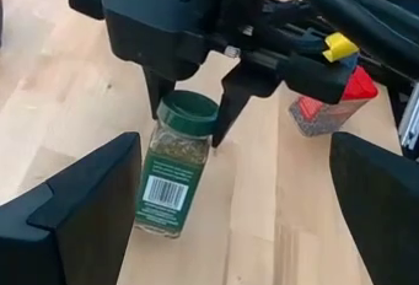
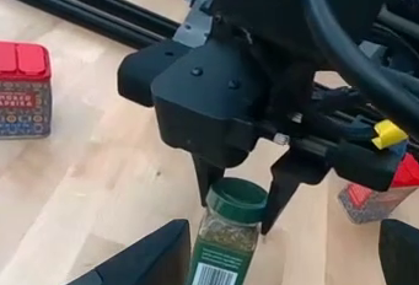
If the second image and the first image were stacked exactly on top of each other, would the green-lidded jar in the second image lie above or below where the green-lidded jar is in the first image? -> below
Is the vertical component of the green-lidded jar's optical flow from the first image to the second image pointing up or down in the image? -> down
